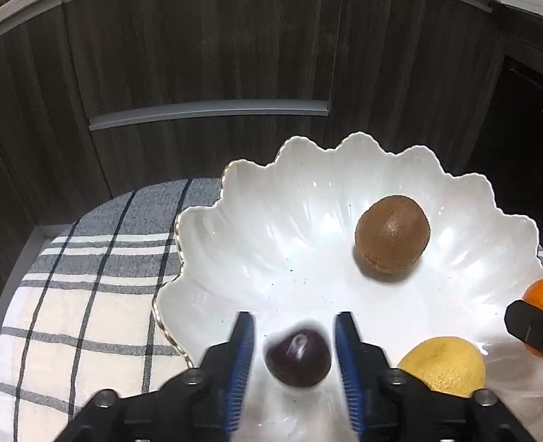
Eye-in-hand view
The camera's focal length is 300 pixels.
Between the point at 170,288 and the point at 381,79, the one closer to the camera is the point at 170,288.
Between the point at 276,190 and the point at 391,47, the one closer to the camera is the point at 276,190.
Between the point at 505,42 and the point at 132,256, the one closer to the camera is the point at 132,256.
